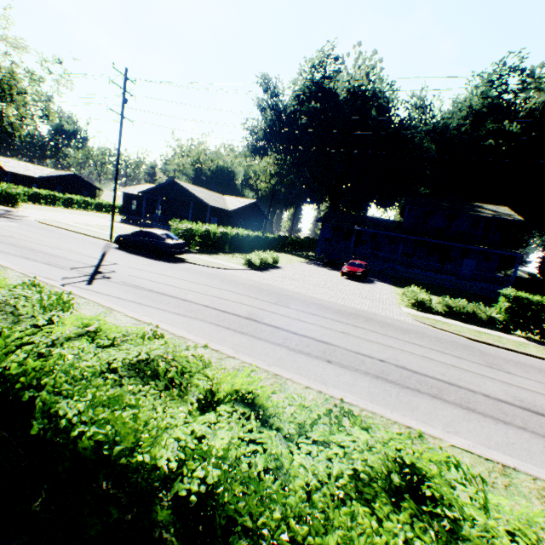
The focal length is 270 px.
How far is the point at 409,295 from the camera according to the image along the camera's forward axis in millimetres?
16859

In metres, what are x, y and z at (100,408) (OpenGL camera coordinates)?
(-1.23, -0.97, -1.94)

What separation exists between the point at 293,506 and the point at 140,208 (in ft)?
153

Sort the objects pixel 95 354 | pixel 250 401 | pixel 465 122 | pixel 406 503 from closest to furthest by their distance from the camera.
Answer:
1. pixel 406 503
2. pixel 250 401
3. pixel 95 354
4. pixel 465 122

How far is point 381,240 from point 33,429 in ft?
119

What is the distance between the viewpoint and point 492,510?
1664mm

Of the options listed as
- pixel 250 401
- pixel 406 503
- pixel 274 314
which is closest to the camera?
pixel 406 503

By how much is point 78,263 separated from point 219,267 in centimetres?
750

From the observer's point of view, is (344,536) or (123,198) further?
(123,198)

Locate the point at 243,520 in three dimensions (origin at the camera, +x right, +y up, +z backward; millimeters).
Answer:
(-171, -1443, -1584)

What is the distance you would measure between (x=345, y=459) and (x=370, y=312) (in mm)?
12424

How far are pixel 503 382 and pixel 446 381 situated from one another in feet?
7.32

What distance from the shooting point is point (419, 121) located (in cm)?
5069

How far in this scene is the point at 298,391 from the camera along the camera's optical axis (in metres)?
5.52

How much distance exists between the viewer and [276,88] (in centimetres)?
5228

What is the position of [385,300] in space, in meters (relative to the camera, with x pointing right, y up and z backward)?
(7.38, -1.81, -17.83)

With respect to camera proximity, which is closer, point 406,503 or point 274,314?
point 406,503

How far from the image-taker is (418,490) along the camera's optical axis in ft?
6.28

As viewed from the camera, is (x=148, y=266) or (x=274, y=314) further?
(x=148, y=266)

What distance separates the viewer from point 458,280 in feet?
89.5

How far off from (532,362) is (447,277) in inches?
734

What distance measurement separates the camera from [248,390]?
8.41 ft

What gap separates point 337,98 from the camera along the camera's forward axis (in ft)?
149
